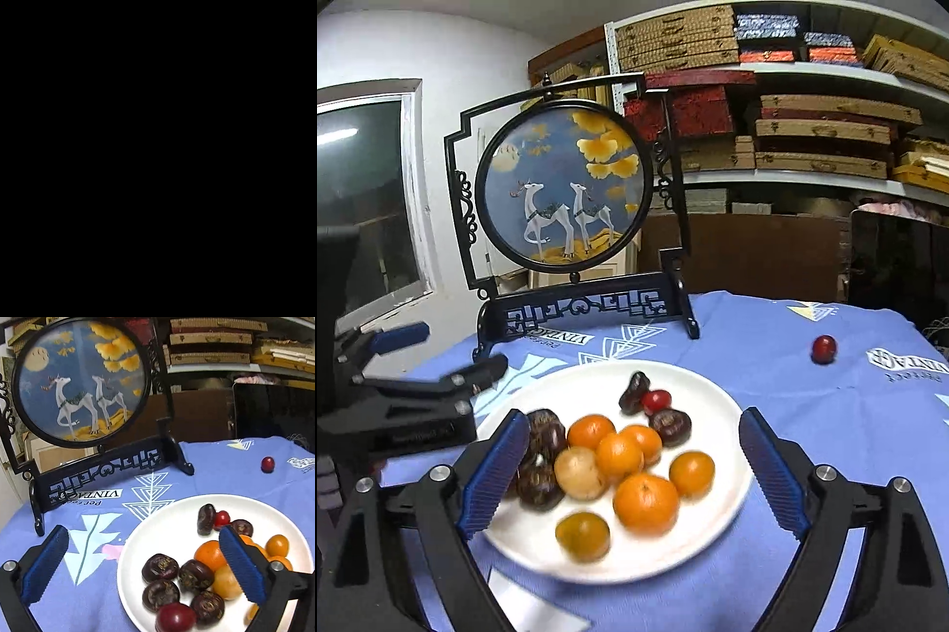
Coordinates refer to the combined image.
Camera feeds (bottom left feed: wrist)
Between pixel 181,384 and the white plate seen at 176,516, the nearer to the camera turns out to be the white plate seen at 176,516.
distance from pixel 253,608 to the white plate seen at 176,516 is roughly one hundred eighty-seven millimetres
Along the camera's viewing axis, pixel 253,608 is one hundred forty millimetres out.
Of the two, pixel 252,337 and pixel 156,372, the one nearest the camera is pixel 156,372.
